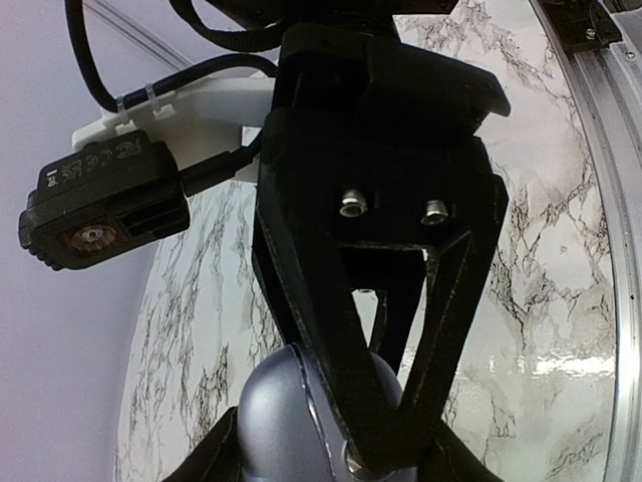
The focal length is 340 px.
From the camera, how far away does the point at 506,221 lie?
236mm

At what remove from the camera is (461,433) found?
0.652 ft

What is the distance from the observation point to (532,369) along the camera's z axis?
0.187 m

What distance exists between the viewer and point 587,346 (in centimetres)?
16.8

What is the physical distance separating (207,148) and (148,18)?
789 mm

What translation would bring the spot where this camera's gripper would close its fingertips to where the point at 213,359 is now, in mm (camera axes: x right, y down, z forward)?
(-143, 86, 298)

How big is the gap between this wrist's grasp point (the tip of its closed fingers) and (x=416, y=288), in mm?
53

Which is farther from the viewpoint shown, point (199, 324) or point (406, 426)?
point (199, 324)

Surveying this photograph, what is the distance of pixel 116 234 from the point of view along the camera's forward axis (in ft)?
0.301

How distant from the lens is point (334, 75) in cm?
7.3

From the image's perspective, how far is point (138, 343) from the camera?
54.4cm

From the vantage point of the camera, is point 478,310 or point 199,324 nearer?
point 478,310

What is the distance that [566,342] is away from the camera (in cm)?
17.8

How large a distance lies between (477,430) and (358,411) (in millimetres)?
180

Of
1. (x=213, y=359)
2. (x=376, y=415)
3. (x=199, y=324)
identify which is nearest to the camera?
(x=376, y=415)

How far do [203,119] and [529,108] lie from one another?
282mm

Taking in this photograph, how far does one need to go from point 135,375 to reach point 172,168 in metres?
0.583

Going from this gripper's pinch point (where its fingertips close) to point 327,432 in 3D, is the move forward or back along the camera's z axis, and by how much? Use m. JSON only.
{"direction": "back", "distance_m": 0.020}

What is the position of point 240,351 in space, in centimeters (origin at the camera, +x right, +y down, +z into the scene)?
(-9.9, 11.8, 36.5)

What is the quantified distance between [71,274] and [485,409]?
2.213ft

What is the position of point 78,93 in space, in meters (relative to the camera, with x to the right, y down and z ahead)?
(-0.519, -0.321, 0.525)

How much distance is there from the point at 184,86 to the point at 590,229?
0.254 meters

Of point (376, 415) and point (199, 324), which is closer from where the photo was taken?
point (376, 415)

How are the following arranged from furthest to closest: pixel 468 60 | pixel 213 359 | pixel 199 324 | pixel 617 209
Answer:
pixel 199 324
pixel 213 359
pixel 468 60
pixel 617 209

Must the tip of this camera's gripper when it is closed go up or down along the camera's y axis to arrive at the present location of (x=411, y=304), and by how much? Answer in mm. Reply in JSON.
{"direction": "up", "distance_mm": 34}

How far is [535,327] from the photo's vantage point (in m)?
0.196

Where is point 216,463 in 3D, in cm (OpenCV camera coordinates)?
(-2.5, 4.9, 6.4)
